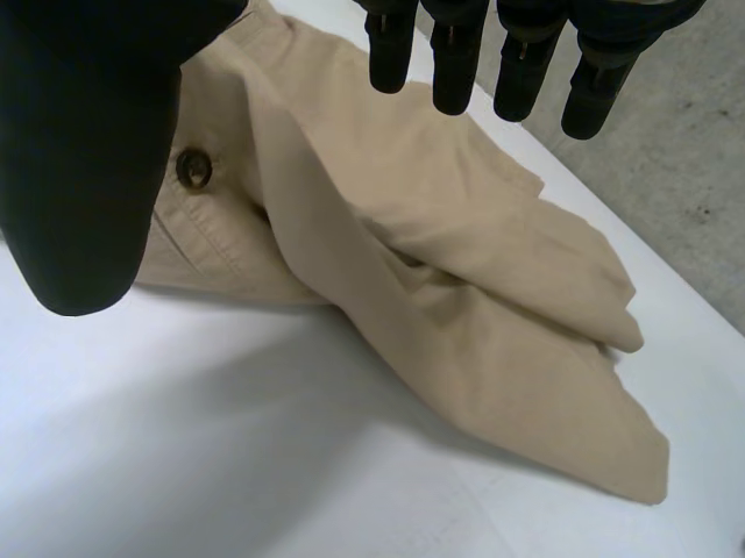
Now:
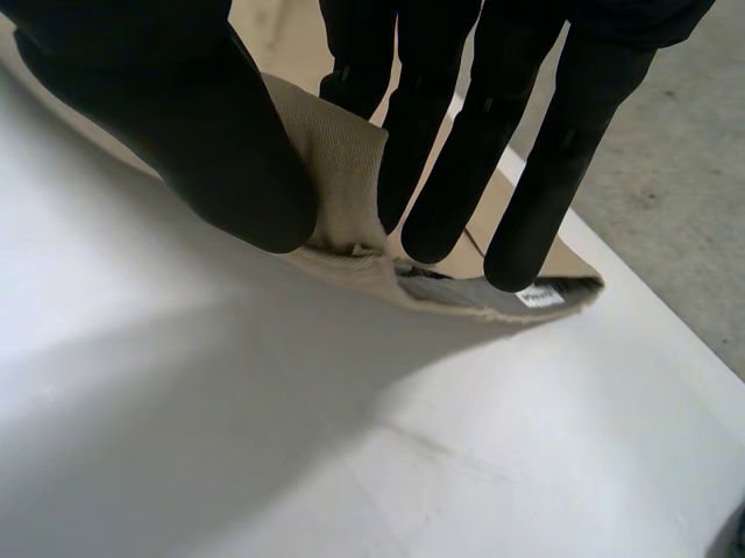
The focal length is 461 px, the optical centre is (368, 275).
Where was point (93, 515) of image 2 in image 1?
[270, 454]
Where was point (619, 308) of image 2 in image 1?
[671, 320]
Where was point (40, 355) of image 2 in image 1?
[224, 348]
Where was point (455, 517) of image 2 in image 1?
[515, 484]
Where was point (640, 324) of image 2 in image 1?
[693, 336]
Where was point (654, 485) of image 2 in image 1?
[697, 479]
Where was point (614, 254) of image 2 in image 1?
[668, 267]
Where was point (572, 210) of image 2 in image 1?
[626, 226]
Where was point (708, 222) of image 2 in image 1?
out of view
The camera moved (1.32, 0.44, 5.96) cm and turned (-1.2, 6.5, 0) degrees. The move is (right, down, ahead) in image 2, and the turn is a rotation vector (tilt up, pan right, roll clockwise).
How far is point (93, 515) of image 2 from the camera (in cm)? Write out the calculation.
Same point in image 1: (270, 454)
Lens distortion: small
Corrected for the turn = (270, 454) rotated by (1.2, -6.5, 0) degrees = (215, 448)
Shift in x = 215 - 93 = 122 px
Pixels from centre = 215 - 368 = -153 px
Depth = (focal length * move right - pixels from centre * move ahead) / shift = (461 * 1.32 - (-153) * 5.96) / 122 = (608.52 - (-911.88)) / 122 = 1520.4 / 122 = 12.5 cm
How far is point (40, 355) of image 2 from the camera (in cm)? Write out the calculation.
Same point in image 1: (224, 348)
Lens distortion: small
Corrected for the turn = (224, 348) rotated by (1.2, -6.5, 0) degrees = (165, 341)
Shift in x = 165 - 40 = 125 px
Pixels from centre = 165 - 368 = -203 px
Depth = (focal length * move right - pixels from centre * move ahead) / shift = (461 * 1.32 - (-203) * 5.96) / 125 = (608.52 - (-1209.88)) / 125 = 1818.4 / 125 = 14.5 cm
